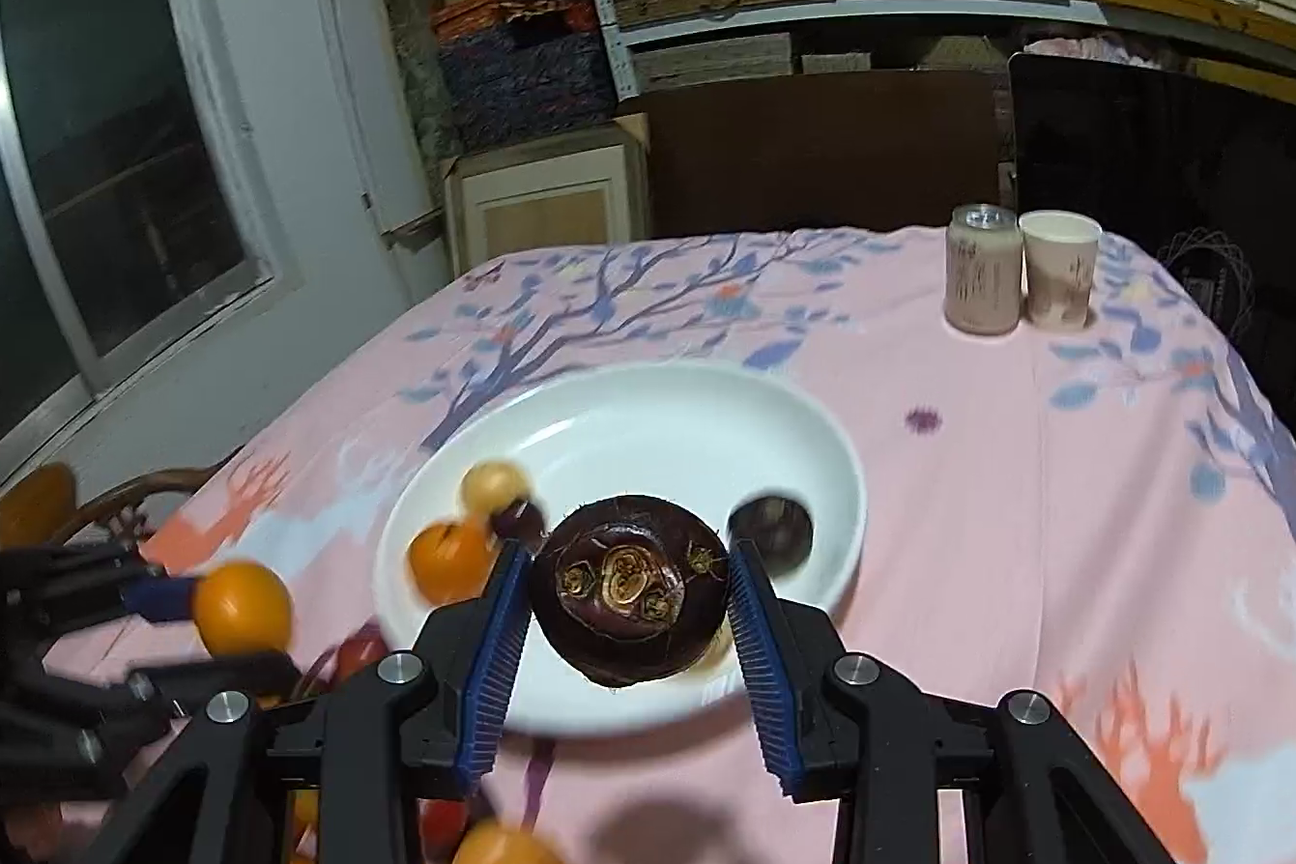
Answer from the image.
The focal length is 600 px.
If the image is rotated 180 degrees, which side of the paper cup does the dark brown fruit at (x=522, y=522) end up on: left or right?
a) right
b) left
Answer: a
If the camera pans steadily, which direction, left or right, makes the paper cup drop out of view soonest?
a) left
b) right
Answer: a
